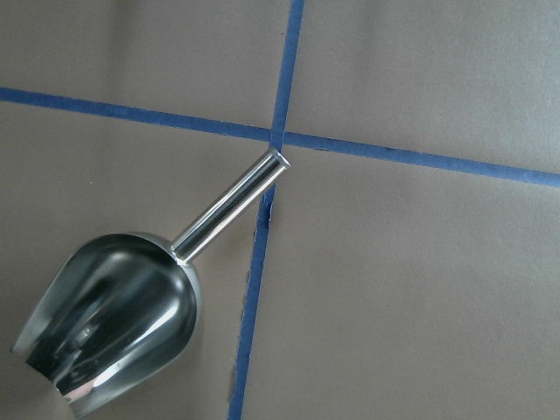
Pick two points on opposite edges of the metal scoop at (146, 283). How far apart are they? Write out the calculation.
Physical size ≈ 22.7 cm
Edge pixels: (49, 379), (279, 155)
Apparent size = √((279 − 49)² + (379 − 155)²) = 321 px
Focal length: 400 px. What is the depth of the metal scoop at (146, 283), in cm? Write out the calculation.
Distance = focal length × physical size / apparent size = 400 × 22.7 / 321 = 28.3 cm
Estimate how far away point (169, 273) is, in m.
0.276
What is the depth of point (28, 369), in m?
0.305
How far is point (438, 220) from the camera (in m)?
0.320
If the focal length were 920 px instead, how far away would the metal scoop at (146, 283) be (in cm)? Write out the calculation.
Distance = focal length × physical size / apparent size = 920 × 22.7 / 321 = 65.1 cm
